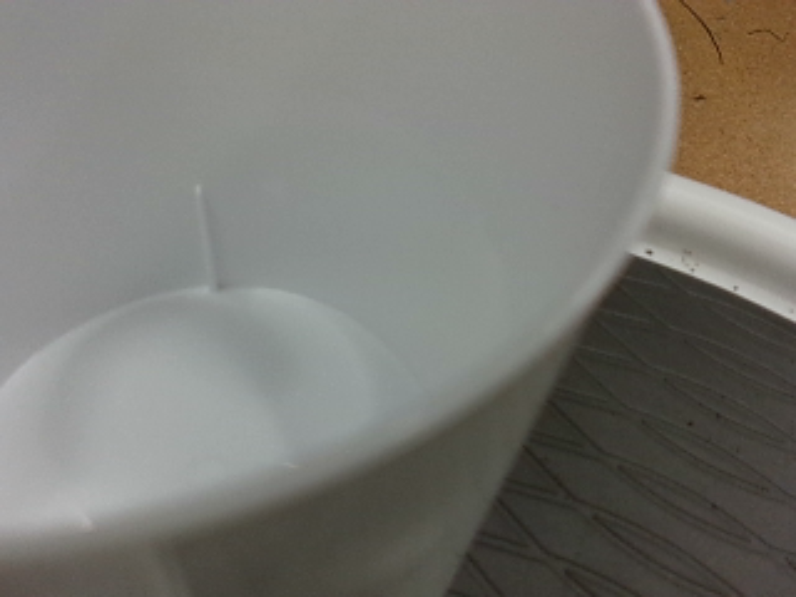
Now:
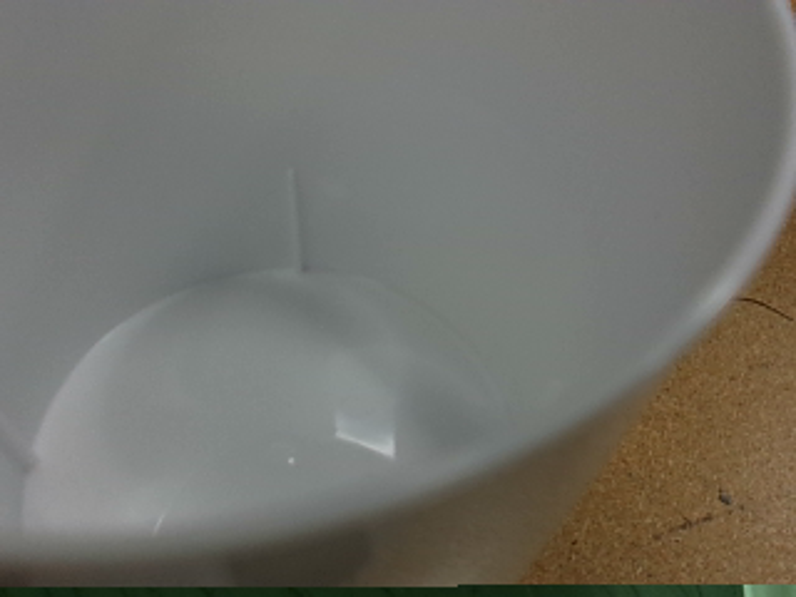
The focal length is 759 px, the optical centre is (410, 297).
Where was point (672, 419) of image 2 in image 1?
[746, 176]
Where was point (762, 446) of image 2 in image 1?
out of view
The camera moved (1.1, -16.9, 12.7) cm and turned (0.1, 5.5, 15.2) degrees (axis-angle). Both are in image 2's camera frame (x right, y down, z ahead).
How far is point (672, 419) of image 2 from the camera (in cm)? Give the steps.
Match in image 1: (746, 176)
Lens distortion: small
Corrected for the turn = (746, 176) rotated by (-0.1, -5.5, -15.2) degrees = (622, 110)
Parallax in y = 110 − 419 = -309 px
Pixels from centre = 110 − 297 = -187 px
Depth = (focal length × move down − pixels from centre × move ahead) ÷ parallax = (759 × (-16.9) − (-187) × 12.7) ÷ (-309) = (-12827.1 − (-2374.9)) ÷ (-309) = -10452.2 ÷ (-309) = 33.8 cm
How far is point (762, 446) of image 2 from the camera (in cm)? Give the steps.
Match in image 1: out of view, so can't triangulate
Estimated depth ≈ 33.3 cm
